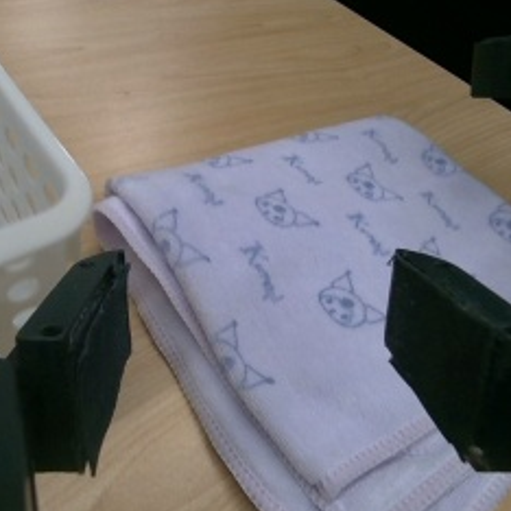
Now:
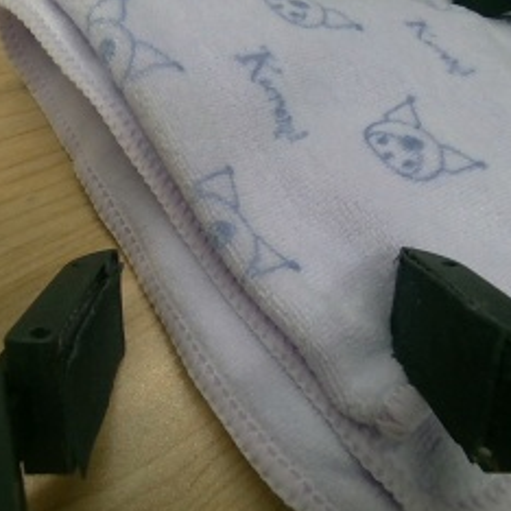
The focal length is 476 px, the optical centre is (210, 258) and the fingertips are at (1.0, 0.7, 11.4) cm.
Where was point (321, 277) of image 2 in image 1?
[287, 387]
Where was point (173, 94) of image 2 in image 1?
[204, 277]
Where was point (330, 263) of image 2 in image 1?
[293, 378]
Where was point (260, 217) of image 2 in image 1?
[253, 351]
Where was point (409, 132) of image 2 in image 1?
[346, 295]
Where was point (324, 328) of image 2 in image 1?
[287, 420]
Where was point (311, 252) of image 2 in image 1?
[282, 371]
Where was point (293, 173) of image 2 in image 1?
[274, 323]
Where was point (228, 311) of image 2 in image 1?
[234, 407]
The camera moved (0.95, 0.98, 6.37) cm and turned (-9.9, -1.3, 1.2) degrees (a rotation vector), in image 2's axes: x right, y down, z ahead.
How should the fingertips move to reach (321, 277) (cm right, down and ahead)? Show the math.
Match in image 1: (287, 387)
Lens distortion: small, but there's too little parallax to triangulate reliably
Depth ≈ 8.8 cm
Right of the camera = (x − centre x) × depth / focal length = (321 − 210) × 8.8 / 476 = 2.1 cm
Down from the camera = (y − centre y) × depth / focal length = (277 − 258) × 8.8 / 476 = 0.4 cm
From the fingertips = (right, down, depth) − fingertips = (2.1, 0.4, 8.8) − (1.0, 0.7, 11.4) = (1.1, -0.3, -2.6) cm
Would closing now pinch that exact spot? maybe
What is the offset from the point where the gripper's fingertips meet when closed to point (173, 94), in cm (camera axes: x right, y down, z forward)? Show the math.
Match in image 1: (204, 277)
Lens distortion: small
With the camera's turn undone = (204, 277) rotated by (9.9, 1.3, -1.2) degrees = (214, 194)
Shift in y = 194 − 94 = 100 px
Pixels from centre = 194 − 258 = -64 px
Depth = (focal length × move down − pixels from centre × move ahead) / shift = (476 × 0.98 − (-64) × 6.37) / 100 = (466.48 − (-407.68)) / 100 = 874.16 / 100 = 8.7 cm
Right of the camera = (x − centre x) × depth / focal length = (173 − 210) × 8.7 / 476 = -0.7 cm
Down from the camera = (y − centre y) × depth / focal length = (94 − 258) × 8.7 / 476 = -3.0 cm
From the fingertips = (right, down, depth) − fingertips = (-0.7, -3.0, 8.7) − (1.0, 0.7, 11.4) = (-1.7, -3.7, -2.7) cm
Would closing now pinch that exact spot? no
